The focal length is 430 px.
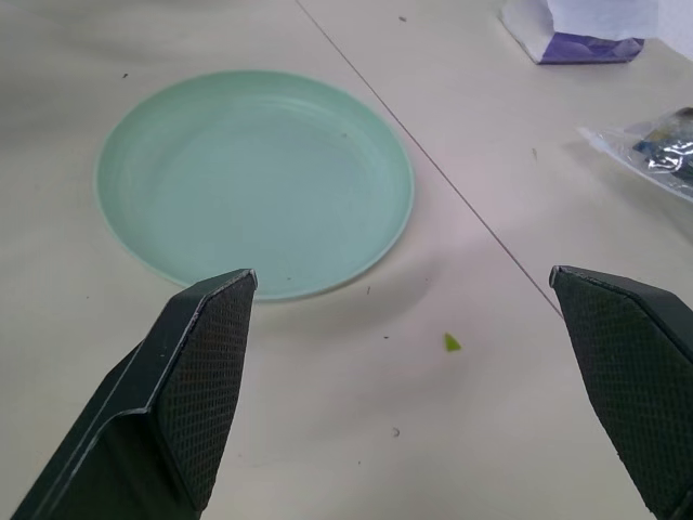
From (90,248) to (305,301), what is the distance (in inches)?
5.00

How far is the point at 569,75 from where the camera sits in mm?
481

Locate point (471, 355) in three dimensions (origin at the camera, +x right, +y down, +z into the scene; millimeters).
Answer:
(77, 57, 252)

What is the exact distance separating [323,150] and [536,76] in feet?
0.971

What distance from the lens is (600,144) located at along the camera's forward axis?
13.84 inches

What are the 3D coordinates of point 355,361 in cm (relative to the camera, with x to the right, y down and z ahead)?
(0.8, 5.6, 23.6)

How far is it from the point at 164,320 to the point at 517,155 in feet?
1.222

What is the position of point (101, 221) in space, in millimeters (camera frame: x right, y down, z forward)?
(-144, -23, 255)

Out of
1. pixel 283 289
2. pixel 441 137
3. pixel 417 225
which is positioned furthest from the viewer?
pixel 441 137

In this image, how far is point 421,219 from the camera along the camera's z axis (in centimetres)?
31.0

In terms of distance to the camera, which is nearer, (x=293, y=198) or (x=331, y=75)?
(x=293, y=198)

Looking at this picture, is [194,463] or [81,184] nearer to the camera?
[194,463]

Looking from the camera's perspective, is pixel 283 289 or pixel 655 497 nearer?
pixel 655 497

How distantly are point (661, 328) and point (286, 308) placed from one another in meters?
0.196

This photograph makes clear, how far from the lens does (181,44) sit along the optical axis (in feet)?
1.226

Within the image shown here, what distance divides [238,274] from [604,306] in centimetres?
7.5

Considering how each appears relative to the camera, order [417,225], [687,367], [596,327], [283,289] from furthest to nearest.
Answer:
1. [417,225]
2. [283,289]
3. [596,327]
4. [687,367]

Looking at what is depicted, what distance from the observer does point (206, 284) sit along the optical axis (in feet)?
0.285

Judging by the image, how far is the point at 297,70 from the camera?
38.9 cm

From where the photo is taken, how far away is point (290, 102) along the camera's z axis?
34.0cm

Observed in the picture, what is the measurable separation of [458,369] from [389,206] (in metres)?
0.118

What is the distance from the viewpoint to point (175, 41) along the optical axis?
37.5cm

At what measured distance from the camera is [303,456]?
20.0 cm
